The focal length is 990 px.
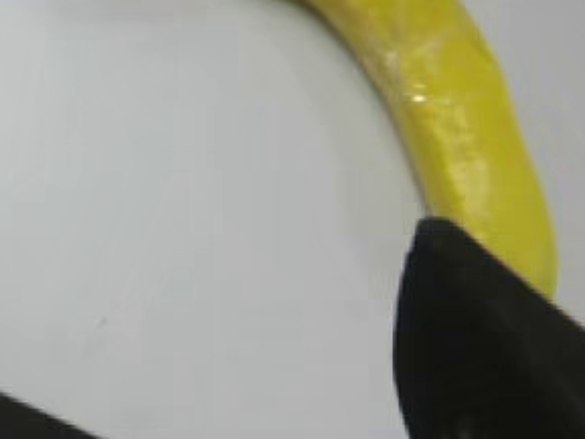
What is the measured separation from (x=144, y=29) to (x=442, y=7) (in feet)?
0.308

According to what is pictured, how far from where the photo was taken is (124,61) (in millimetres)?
312

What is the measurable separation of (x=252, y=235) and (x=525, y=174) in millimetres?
82

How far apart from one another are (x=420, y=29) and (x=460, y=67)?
17 millimetres

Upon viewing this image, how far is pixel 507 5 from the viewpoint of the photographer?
34.4cm

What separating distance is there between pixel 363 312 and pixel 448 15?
9.4 centimetres

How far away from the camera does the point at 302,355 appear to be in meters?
0.303

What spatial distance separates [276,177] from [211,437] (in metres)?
0.080

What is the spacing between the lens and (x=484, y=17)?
0.341 meters

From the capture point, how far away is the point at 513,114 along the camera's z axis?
307mm

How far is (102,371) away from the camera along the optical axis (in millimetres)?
291

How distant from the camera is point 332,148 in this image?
31.8cm

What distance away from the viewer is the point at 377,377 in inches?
12.04

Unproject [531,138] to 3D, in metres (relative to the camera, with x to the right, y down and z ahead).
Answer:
(0.077, -0.027, 0.334)

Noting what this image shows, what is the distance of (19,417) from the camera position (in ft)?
0.948

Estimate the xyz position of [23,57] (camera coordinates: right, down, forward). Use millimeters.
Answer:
(-85, -51, 307)

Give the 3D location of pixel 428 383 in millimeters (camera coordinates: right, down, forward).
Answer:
(15, 18, 116)

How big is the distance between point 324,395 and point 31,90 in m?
0.129
